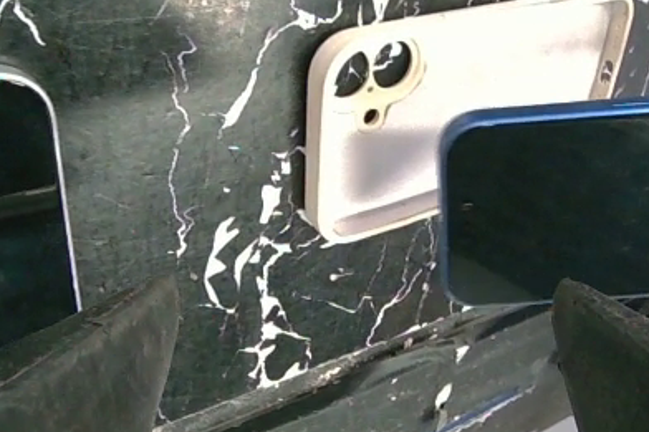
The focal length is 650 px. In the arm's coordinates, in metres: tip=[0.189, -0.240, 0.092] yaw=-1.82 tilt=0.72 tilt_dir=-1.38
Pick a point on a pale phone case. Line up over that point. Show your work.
Pale phone case: at (540, 50)
Spot straight below the gripper: (216, 167)
Offset right in the picture ~ 0.137 m
Offset up in the picture ~ 0.010 m
Picture right, in the arm's axes = (cos(yaw), sin(yaw)) = (cos(-1.82), sin(-1.82)) = (-0.247, -0.969)
Picture up, in the arm's axes = (-sin(yaw), cos(yaw)) = (0.969, -0.247)
Move = offset right * picture right + offset up * picture up = 0.137 * (-0.247, -0.969) + 0.010 * (0.969, -0.247) = (-0.024, -0.135) m
New position = tip + move = (0.189, -0.240) + (-0.024, -0.135) = (0.165, -0.375) m
Length of the move = sqrt((-0.024)**2 + (-0.135)**2) = 0.137 m
Lined up already (within 0.02 m)? 0.137 >= 0.02, so no
